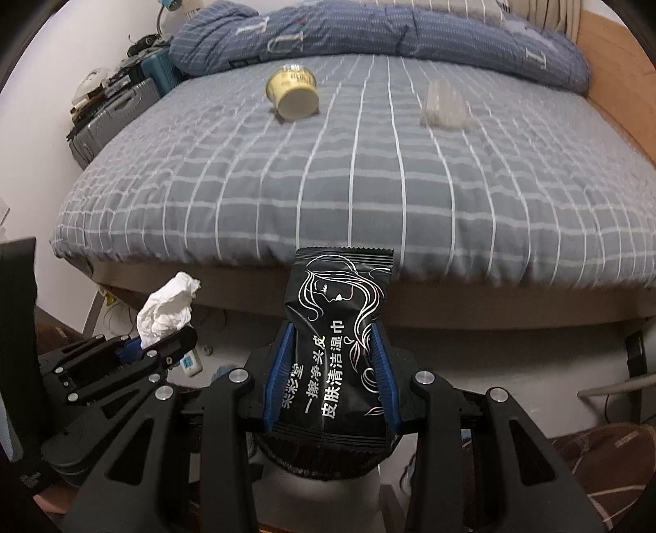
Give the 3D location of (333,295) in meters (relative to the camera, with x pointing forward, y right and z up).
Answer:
(0.133, 0.000, -0.015)

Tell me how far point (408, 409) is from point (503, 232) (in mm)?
217

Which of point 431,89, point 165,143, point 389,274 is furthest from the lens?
point 165,143

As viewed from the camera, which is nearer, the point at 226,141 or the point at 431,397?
the point at 431,397

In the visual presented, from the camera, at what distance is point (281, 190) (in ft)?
0.80

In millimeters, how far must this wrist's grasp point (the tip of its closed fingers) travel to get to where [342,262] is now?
43

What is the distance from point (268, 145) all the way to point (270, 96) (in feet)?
0.38

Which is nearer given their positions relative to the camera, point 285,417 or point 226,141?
point 285,417

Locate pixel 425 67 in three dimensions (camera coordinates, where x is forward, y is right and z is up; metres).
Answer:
(0.560, 0.281, 0.616)

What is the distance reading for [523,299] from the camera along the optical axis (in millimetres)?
290

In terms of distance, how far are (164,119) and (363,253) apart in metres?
0.73

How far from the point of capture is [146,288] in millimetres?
491

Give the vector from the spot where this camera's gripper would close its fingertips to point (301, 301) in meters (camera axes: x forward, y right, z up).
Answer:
(0.004, -0.018, 0.018)

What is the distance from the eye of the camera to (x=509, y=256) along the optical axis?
0.688ft

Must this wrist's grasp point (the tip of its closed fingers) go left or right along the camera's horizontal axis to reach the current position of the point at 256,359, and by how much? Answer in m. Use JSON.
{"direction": "left", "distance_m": 0.030}

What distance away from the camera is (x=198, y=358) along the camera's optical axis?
670 millimetres

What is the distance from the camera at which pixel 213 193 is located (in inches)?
10.17

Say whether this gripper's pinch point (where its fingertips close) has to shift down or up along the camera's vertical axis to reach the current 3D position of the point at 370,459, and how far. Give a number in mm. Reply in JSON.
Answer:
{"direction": "down", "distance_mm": 262}

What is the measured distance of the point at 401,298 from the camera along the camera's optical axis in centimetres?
33.0

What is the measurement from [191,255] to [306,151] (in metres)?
0.18

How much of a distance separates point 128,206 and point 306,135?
294 mm

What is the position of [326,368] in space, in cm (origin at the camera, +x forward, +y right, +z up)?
(11.0, -0.4, -4.7)

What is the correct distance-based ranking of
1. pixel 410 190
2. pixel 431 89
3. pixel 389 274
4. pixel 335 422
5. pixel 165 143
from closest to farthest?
pixel 335 422, pixel 389 274, pixel 410 190, pixel 431 89, pixel 165 143

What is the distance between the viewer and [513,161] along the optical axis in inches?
9.68

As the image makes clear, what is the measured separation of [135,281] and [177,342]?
1.645 ft

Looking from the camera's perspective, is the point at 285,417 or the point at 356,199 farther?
the point at 356,199

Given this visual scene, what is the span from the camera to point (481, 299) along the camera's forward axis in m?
0.30
